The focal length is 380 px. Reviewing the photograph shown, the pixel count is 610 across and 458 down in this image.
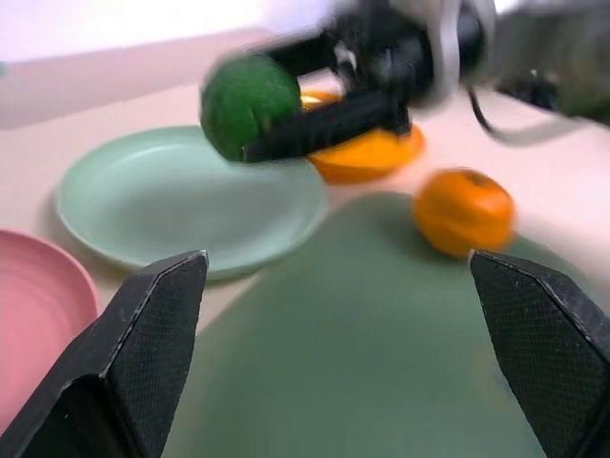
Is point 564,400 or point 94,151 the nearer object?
point 564,400

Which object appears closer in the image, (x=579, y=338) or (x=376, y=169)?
(x=579, y=338)

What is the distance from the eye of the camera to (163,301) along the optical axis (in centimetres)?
7.5

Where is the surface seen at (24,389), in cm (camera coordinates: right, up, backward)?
(-12.7, -7.2, -16.8)

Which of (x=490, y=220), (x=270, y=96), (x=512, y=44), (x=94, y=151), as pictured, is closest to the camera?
(x=270, y=96)

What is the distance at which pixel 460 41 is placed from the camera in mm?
193

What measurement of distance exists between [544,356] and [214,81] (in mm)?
173

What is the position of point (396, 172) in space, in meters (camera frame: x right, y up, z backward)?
(0.095, 0.060, -0.390)

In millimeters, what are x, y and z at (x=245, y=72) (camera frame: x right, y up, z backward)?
(-29, 76, -179)

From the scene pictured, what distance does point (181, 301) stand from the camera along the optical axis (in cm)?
8.3

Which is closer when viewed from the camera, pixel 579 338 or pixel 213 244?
pixel 579 338

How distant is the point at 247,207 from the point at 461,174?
0.540 feet

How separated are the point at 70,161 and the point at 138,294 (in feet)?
1.053

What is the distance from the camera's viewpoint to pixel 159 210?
285mm

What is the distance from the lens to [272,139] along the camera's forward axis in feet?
0.567

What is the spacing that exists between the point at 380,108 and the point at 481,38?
0.078 metres

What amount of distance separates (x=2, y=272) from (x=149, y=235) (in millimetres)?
84

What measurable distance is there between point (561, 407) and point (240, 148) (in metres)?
0.155

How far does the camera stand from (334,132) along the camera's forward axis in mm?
174

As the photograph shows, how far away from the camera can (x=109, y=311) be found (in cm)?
6.7

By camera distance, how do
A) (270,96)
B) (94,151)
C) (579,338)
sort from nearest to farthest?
(579,338)
(270,96)
(94,151)

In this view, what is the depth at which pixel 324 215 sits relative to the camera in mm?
310

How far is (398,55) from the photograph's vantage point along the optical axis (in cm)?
18.5
